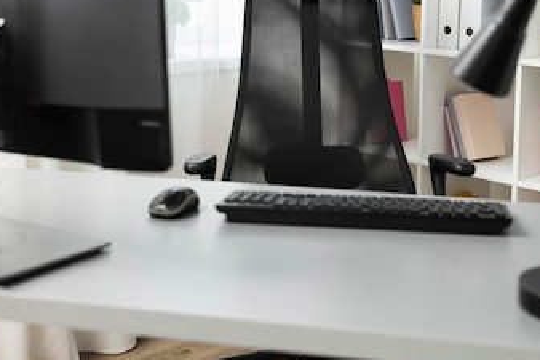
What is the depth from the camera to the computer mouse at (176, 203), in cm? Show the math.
Edges: (148, 206), (200, 203)
True span across the view ≈ 9.5 cm
Span in the image = √((200 − 148)² + (206 − 203)²) = 52 px
Focal length ≈ 930 px
Depth = focal length × true span ÷ span in the image = 930 × 9.5 ÷ 52 = 169.9 cm
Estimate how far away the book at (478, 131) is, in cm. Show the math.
Edges: (470, 92), (485, 160)
True span across the view ≈ 24.1 cm
Span in the image = √((485 − 470)² + (160 − 92)²) = 70 px
Depth = focal length × true span ÷ span in the image = 930 × 24.1 ÷ 70 = 320.2 cm
